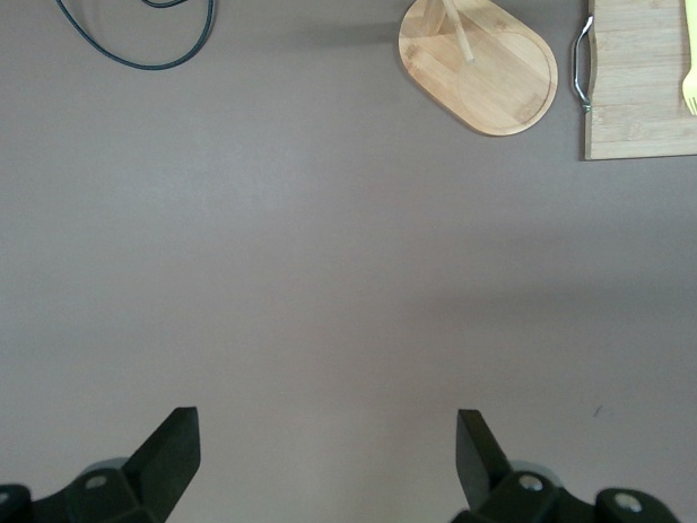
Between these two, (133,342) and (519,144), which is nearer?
(519,144)

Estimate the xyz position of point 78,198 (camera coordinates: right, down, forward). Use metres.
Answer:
(-0.379, -0.089, 0.618)

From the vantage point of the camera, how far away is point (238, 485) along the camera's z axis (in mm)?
664

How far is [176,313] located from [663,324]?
69.0 centimetres

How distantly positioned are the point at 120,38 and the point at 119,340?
41.7cm

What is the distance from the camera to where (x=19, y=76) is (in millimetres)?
600

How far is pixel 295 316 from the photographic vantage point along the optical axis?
62.5 centimetres

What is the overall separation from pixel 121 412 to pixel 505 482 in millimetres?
693

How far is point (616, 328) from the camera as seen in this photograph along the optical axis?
0.604 m

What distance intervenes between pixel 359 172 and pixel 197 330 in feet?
1.063

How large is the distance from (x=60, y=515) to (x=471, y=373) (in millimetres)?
586

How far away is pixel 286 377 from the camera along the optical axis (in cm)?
63.7

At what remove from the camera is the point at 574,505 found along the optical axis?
10.3 cm

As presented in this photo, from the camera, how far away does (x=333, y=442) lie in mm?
647

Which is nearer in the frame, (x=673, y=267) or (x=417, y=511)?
(x=673, y=267)

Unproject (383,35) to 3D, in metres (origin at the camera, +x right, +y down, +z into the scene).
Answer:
(0.046, -0.293, 0.570)

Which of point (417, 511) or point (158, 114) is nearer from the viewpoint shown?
point (158, 114)

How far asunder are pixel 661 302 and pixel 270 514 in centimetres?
65.3

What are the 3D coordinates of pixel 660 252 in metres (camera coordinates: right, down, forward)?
(0.427, -0.012, 0.588)

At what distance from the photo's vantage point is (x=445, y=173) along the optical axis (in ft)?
1.933

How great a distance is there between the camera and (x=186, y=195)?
61.0 cm
